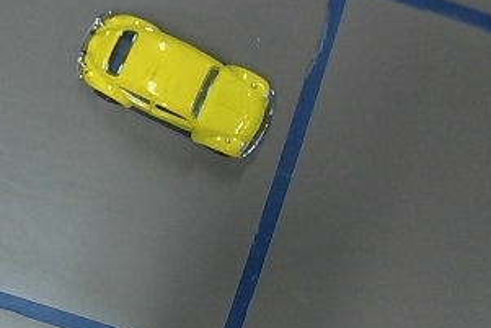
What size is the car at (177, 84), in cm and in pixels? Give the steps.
True size ~ 11.4 cm
Endpoints: (85, 40), (266, 127)
Apparent size = sqrt((266 - 85)**2 + (127 - 40)**2) = 201 px
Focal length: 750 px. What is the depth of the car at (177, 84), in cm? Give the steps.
Distance = focal length * true size / apparent size = 750 * 11.4 / 201 = 42.5 cm
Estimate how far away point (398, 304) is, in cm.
45.0
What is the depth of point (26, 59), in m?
0.43
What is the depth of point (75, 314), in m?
0.45
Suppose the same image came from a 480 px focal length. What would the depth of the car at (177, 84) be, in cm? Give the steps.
Distance = focal length * true size / apparent size = 480 * 11.4 / 201 = 27.2 cm
